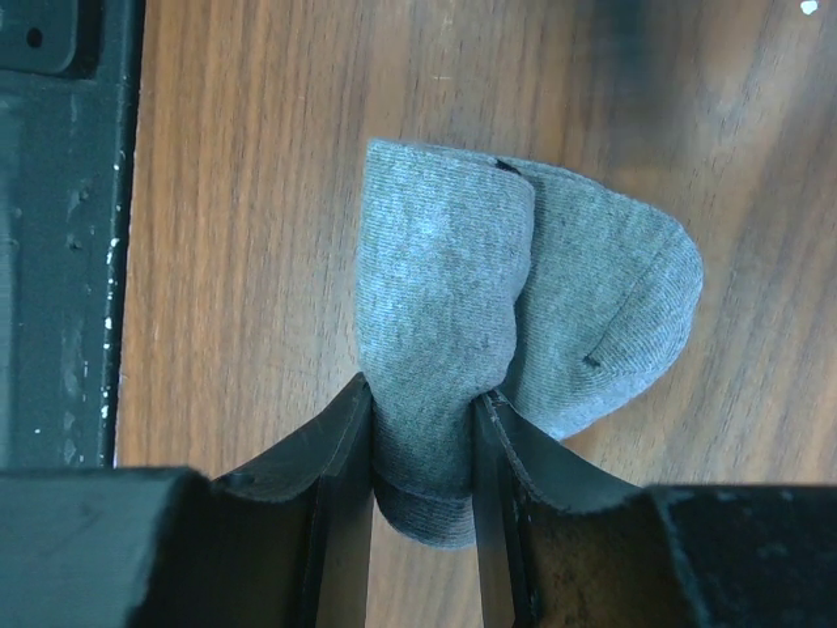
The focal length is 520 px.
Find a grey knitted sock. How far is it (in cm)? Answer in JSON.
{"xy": [446, 221], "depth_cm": 11.8}
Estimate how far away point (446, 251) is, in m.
0.118
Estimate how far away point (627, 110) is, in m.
0.143
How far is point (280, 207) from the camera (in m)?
0.168
